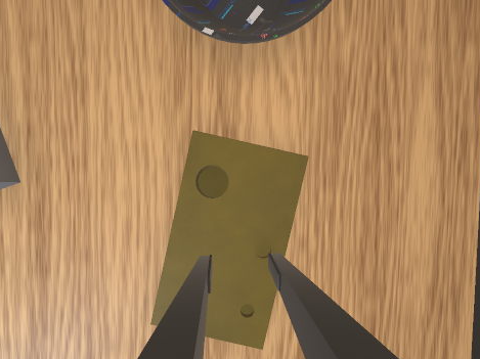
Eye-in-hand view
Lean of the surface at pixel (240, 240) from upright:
90 deg
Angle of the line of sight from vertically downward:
4 deg
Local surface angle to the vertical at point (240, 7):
90 deg
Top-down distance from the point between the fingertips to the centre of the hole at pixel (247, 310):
7.3 centimetres
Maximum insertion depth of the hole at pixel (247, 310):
0.6 centimetres
